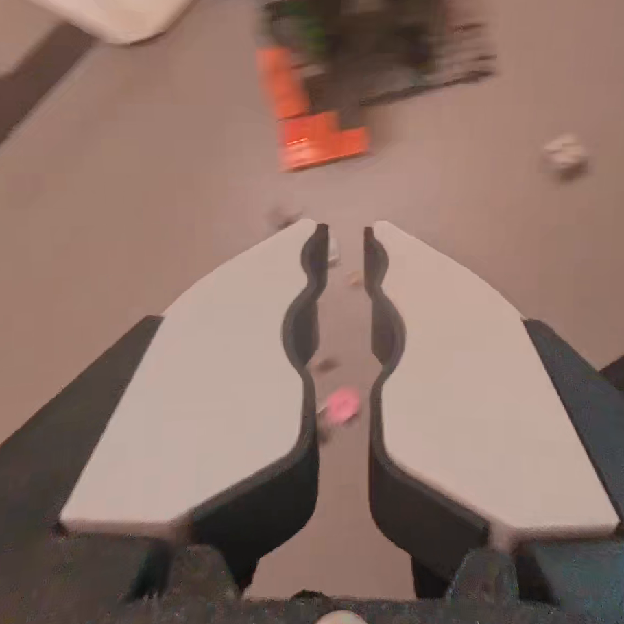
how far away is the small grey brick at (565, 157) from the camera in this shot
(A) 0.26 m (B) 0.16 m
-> A
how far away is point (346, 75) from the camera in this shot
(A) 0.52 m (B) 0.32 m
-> B
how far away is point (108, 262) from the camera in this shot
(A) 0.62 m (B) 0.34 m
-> B
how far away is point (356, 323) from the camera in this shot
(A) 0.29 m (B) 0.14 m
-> A
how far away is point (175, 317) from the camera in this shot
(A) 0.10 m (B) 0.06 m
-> A
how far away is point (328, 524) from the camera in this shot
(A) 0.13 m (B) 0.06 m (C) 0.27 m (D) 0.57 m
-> C
